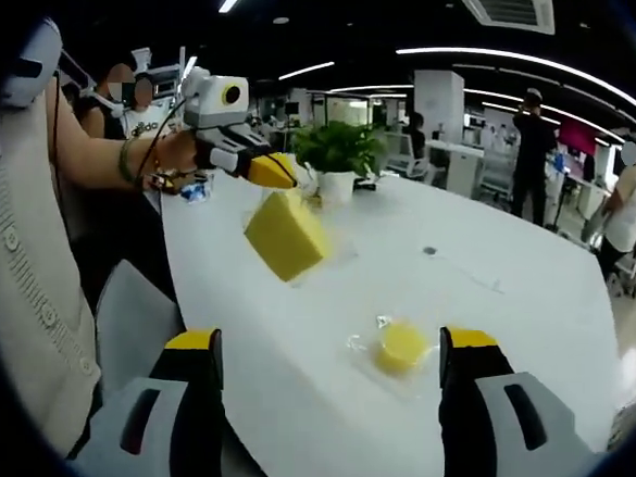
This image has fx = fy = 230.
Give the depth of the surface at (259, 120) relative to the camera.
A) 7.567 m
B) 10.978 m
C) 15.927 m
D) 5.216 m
D
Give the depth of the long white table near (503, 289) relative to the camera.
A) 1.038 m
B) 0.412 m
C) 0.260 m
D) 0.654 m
B
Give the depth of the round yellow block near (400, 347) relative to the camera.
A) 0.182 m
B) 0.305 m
B
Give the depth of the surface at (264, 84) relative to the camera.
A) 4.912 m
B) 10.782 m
A
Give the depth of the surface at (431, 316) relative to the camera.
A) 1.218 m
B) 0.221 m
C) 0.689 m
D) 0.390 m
D
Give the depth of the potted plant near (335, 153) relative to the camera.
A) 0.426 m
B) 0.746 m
B
